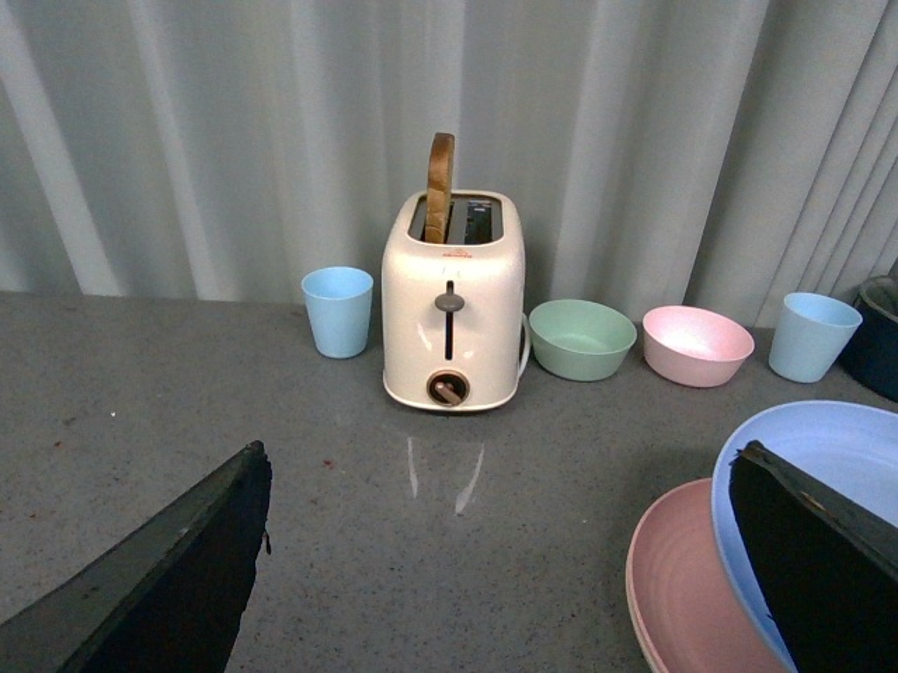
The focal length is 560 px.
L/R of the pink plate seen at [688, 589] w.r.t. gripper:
right
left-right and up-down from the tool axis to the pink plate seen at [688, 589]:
160 millimetres right and 276 millimetres down
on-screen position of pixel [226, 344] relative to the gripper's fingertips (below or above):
above
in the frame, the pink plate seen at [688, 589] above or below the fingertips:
below
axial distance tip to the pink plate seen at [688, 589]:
176 millimetres
